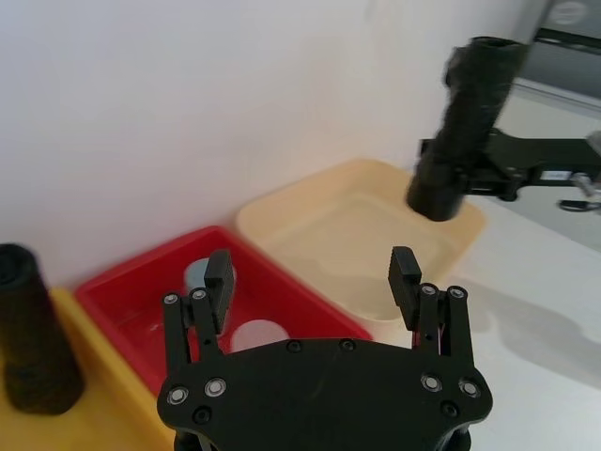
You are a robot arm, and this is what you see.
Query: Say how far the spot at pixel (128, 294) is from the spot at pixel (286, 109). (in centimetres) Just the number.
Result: 29.7
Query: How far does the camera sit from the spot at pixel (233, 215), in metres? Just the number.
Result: 0.505
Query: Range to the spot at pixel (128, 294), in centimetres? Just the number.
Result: 41.5
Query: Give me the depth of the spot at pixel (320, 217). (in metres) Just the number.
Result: 0.661
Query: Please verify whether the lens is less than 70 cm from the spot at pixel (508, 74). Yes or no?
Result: Yes
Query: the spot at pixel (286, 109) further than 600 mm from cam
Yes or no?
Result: No
